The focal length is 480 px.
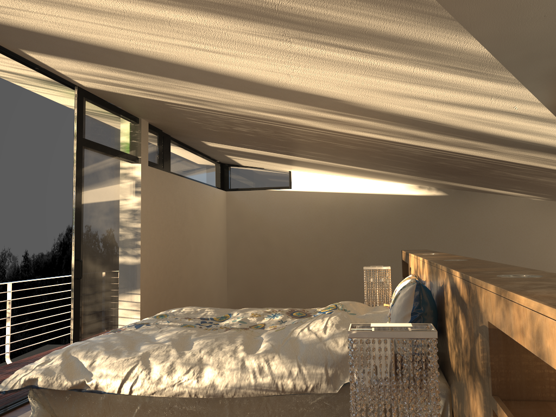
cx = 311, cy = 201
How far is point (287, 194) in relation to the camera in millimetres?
7954

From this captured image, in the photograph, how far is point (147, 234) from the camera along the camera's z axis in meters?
5.25

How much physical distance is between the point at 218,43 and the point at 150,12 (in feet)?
1.35

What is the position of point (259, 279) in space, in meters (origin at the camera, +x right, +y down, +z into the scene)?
(-0.86, 1.29, 7.90)

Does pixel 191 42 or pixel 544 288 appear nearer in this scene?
pixel 544 288

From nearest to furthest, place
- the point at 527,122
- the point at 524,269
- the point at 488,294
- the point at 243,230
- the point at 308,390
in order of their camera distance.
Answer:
the point at 488,294, the point at 524,269, the point at 308,390, the point at 527,122, the point at 243,230

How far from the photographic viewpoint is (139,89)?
3.97m

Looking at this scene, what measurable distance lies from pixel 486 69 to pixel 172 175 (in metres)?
4.34

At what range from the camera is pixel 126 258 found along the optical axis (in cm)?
485

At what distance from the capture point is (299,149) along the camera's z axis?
582 cm

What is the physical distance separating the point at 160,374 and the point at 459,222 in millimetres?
6130

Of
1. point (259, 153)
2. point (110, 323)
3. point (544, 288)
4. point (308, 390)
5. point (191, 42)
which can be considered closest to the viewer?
point (544, 288)

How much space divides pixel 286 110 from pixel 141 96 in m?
1.31

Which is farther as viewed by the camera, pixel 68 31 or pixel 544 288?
pixel 68 31

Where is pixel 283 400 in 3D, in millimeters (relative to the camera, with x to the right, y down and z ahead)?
(-127, 906, 2177)

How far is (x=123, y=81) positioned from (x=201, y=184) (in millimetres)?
3226

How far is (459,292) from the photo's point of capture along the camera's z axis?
72.6 inches

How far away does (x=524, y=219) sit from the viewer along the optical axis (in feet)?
24.4

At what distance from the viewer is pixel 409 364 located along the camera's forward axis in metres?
1.31

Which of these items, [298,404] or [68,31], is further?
[68,31]

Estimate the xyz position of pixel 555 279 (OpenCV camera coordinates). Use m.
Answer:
(0.73, 0.23, 1.43)

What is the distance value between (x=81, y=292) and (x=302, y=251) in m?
4.17

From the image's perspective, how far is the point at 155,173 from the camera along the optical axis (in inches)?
216
